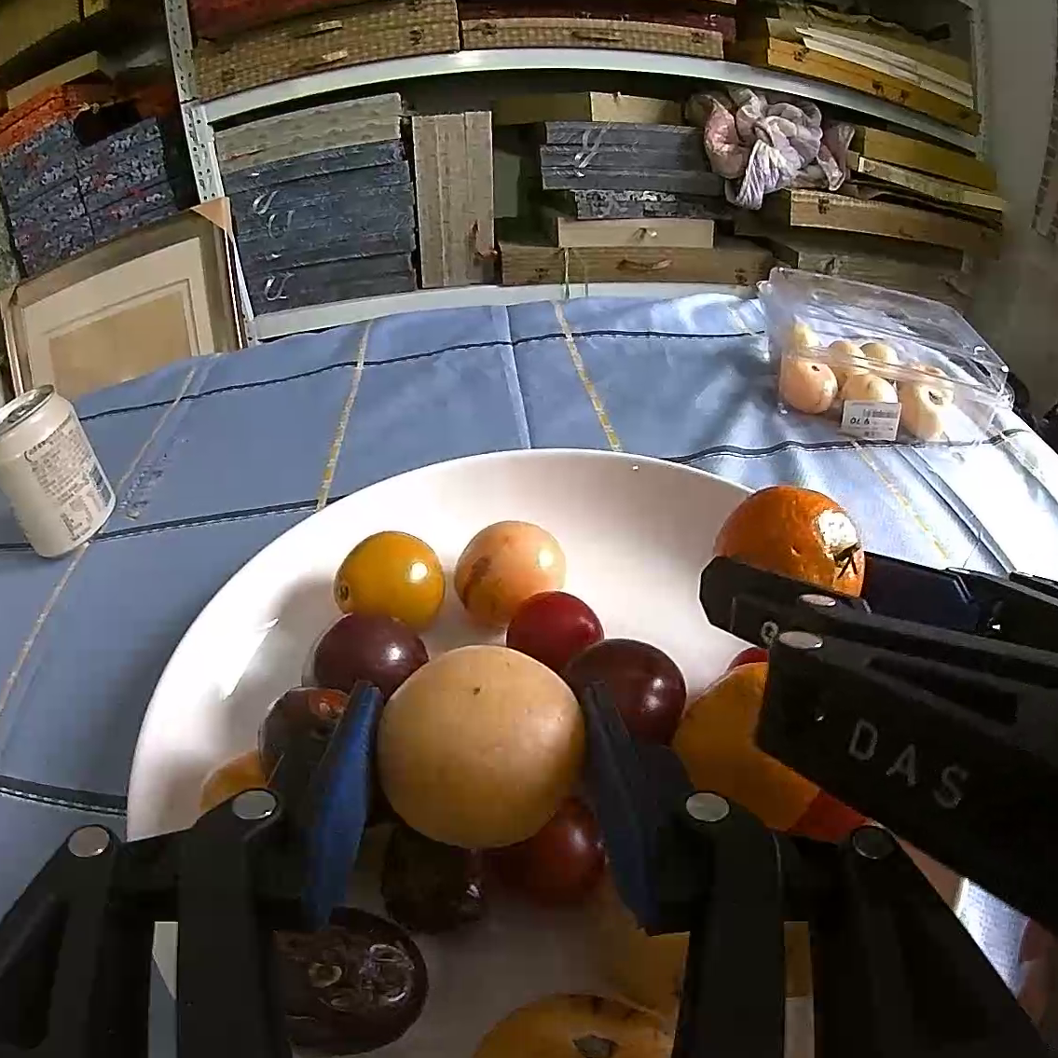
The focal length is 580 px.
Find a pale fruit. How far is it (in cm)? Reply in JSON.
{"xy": [482, 735], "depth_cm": 10.0}
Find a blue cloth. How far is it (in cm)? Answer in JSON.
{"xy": [679, 377], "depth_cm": 35.5}
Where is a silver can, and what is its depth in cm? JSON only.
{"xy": [42, 461], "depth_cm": 23.9}
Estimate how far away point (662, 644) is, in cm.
19.9
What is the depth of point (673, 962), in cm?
9.1
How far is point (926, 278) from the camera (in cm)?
96.8
